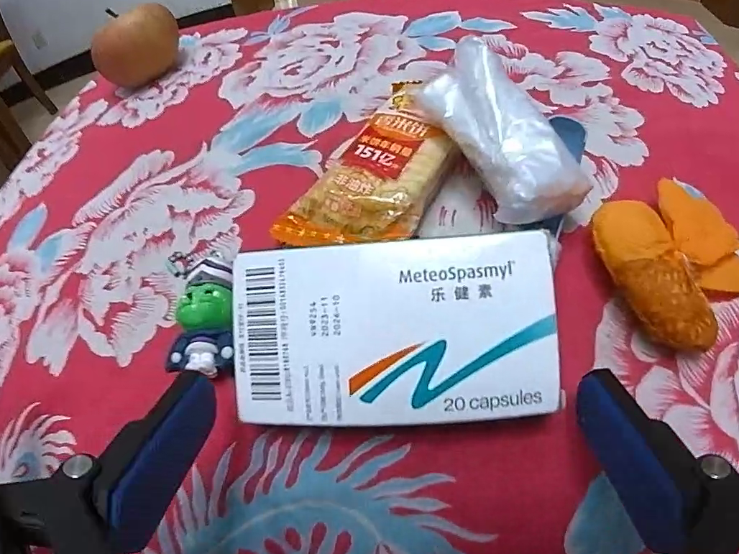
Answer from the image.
Does the right half of the photo contain more or less of the green toy keychain than the left half? -> less
To centre the green toy keychain in the photo, should the green toy keychain be slid right or left, as seen from the camera? -> right
Taking image rows numbered from the top, is the row of the orange snack wrapper minus the row of the green toy keychain negative or positive? -> negative
